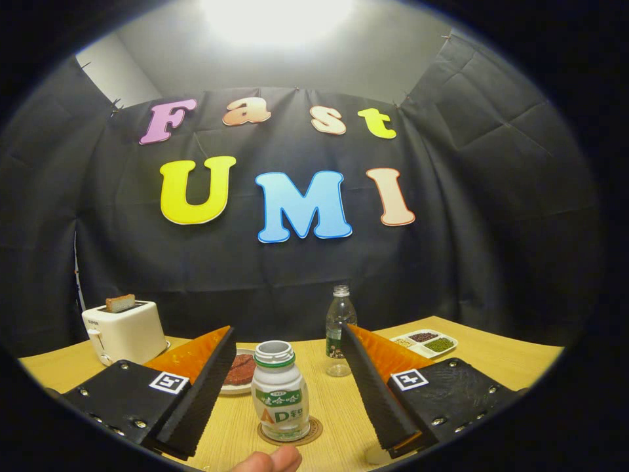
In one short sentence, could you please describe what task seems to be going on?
The gripper seems to be positioned to pick up or place a small bottle on the table.

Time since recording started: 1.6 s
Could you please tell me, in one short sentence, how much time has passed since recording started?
1.6 seconds have passed since recording started.

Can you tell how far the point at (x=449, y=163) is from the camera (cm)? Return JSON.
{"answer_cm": 87.2}

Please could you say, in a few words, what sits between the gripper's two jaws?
A white bottle with a green rim.

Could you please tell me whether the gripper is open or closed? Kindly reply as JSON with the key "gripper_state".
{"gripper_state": "open"}

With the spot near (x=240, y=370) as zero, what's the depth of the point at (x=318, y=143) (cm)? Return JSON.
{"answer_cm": 57.9}

